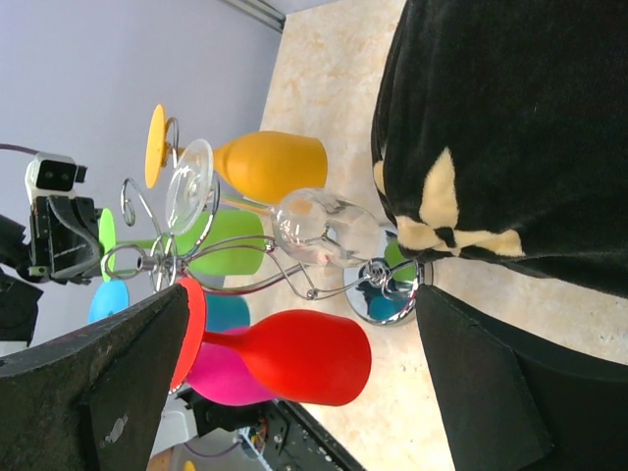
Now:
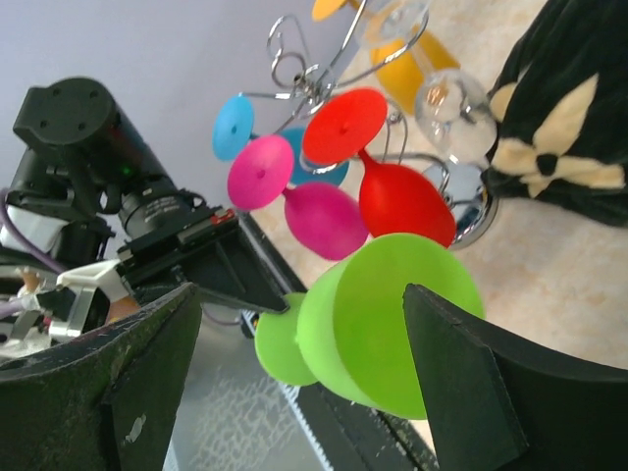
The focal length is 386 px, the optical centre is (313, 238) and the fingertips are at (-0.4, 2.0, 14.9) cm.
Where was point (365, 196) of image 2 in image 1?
[250, 367]
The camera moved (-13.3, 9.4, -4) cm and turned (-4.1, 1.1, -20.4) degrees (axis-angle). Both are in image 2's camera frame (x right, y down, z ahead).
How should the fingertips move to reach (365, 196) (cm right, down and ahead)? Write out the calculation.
In image 1: (250, 367)
Lens distortion: small
Without the rotation = (250, 367) rotated by (4.1, -1.1, 20.4) degrees = (208, 307)
Disparity in x = 208 − 365 = -157 px
Pixels from centre = 208 − 313 = -105 px
Depth = (focal length × move right − pixels from centre × move ahead) ÷ disparity = (386 × (-13.3) − (-105) × (-4)) ÷ (-157) = (-5133.8 − 420) ÷ (-157) = -5553.8 ÷ (-157) = 35.4 cm
Right of the camera = (x − centre x) × depth ÷ focal length = (365 − 313) × 35.4 ÷ 386 = 4.8 cm
Down from the camera = (y − centre y) × depth ÷ focal length = (196 − 238) × 35.4 ÷ 386 = -3.9 cm
Offset = (right, down, depth) − fingertips = (4.8, -3.9, 35.4) − (-0.4, 2.0, 14.9) = (5.2, -5.9, 20.5) cm
Between the fingers? no
